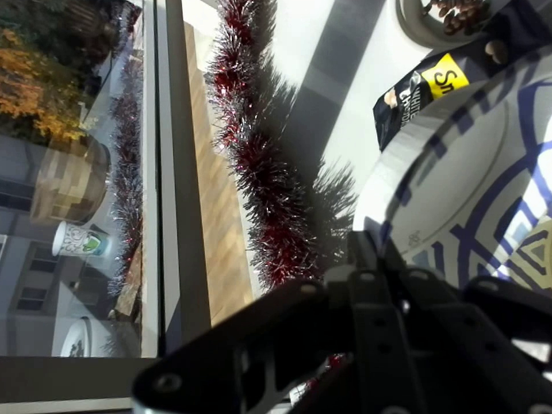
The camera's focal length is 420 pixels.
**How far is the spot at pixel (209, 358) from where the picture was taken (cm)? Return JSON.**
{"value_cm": 9.3}

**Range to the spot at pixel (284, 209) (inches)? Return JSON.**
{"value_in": 20.4}

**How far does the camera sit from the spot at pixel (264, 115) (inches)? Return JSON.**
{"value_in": 26.2}

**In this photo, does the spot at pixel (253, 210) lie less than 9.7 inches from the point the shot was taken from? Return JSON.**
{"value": false}

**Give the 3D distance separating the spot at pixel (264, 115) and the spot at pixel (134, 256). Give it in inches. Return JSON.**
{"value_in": 18.6}

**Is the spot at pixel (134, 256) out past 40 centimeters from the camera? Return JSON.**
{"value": true}

